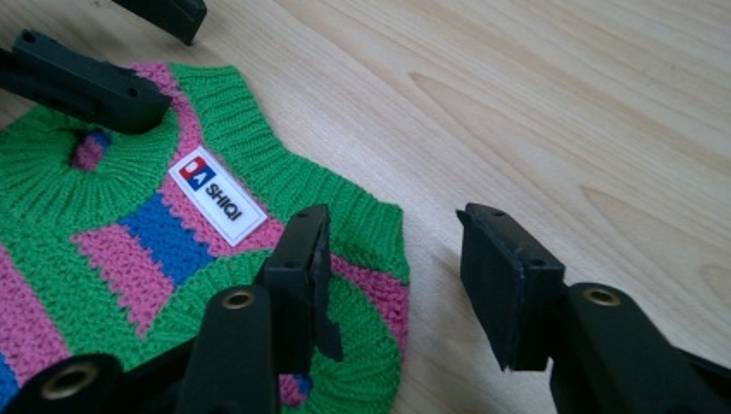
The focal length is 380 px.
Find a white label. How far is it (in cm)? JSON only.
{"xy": [226, 206], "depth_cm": 12.0}
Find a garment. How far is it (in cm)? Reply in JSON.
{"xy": [118, 261], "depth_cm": 11.5}
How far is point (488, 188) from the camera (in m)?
0.128
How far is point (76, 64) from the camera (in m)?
0.107
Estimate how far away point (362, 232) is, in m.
0.099
